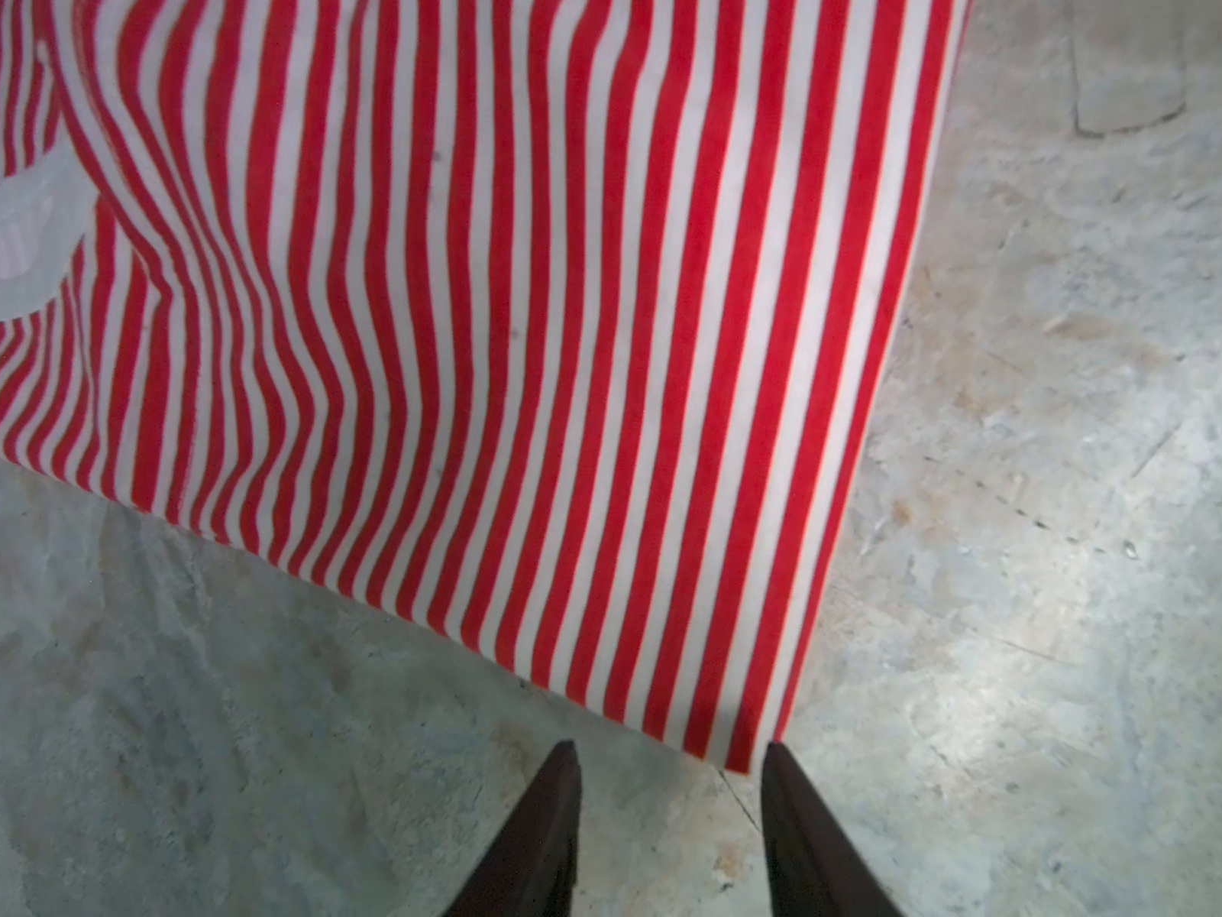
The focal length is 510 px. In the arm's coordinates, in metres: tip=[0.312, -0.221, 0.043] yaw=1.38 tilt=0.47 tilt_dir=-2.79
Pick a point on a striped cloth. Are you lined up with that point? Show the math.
Striped cloth: at (463, 326)
Where the gripper would land: (696, 692)
Offset right in the picture ≈ -0.056 m
Offset up in the picture ≈ 0.081 m
Picture right, in the arm's axes = (cos(yaw), sin(yaw)) = (cos(1.38), sin(1.38)) = (0.190, 0.982)
Picture up, in the arm's axes = (-sin(yaw), cos(yaw)) = (-0.982, 0.190)
Move = offset right × picture right + offset up × picture up = -0.056 × (0.190, 0.982) + 0.081 × (-0.982, 0.190) = (-0.090, -0.040) m
New position = tip + move = (0.312, -0.221) + (-0.090, -0.040) = (0.222, -0.261) m
Length of the move = √((-0.090)² + (-0.040)²) = 0.098 m
Lined up (within 0.02 m)? 0.098 ≥ 0.02, so no
